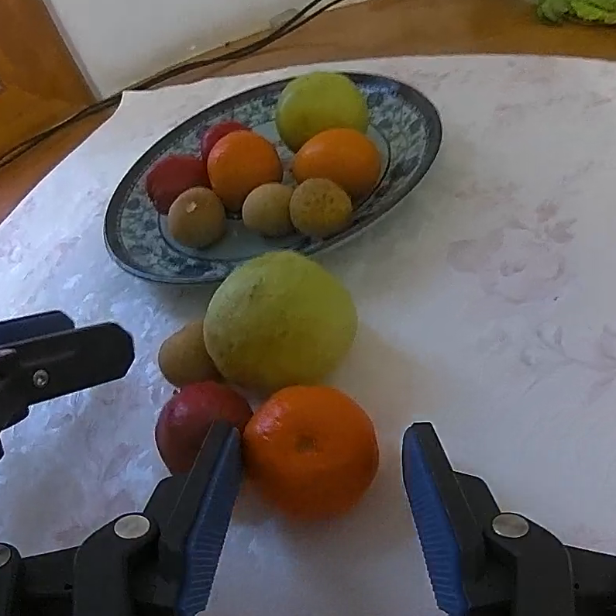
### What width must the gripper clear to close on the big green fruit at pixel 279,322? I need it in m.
0.043 m

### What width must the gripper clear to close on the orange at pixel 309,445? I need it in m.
0.034 m

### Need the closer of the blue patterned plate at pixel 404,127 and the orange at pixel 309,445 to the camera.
the orange

